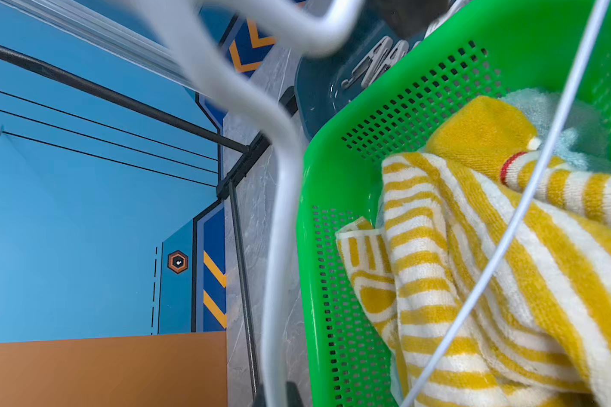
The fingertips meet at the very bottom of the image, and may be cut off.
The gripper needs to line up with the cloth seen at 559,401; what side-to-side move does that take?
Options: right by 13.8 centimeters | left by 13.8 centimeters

right by 13.8 centimeters

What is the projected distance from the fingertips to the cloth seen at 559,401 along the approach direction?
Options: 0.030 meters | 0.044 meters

0.030 meters

